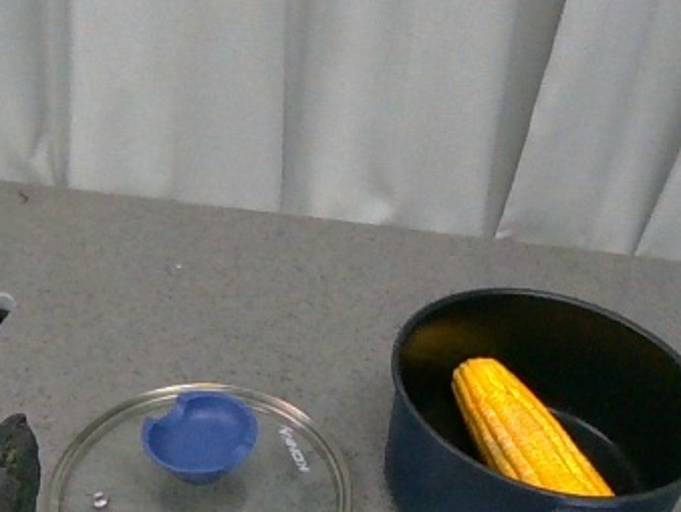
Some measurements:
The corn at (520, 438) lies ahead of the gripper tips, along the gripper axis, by 24.9 centimetres.
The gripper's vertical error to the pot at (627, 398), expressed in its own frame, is 22.4 centimetres down.
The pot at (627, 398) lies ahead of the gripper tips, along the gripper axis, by 30.5 centimetres.
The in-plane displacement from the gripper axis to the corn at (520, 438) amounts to 10.9 centimetres to the right and 20.7 centimetres down.
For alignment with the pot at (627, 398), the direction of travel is right.
